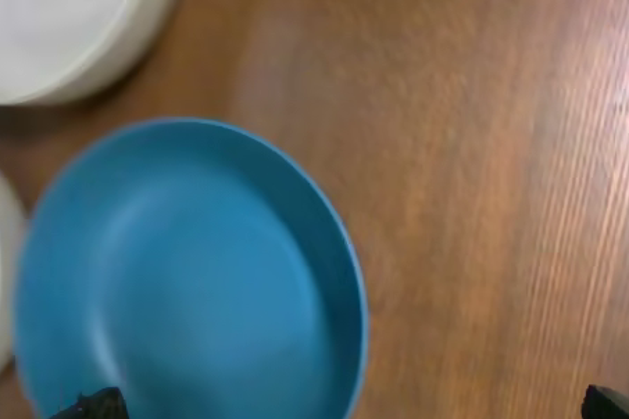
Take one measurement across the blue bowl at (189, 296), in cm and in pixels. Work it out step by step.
Actual size: about 19.4 cm
Edge pixels: (15, 308), (364, 308)
Size in the image = 364 - 15 = 349 px
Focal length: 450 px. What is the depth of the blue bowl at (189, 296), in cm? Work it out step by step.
Depth = focal length * actual size / size in the image = 450 * 19.4 / 349 = 25.0 cm
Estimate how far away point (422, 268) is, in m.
0.245
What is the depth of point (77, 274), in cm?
26.7
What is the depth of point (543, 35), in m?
0.230
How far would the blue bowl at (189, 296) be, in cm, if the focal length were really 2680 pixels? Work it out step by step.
Depth = focal length * actual size / size in the image = 2680 * 19.4 / 349 = 149.0 cm
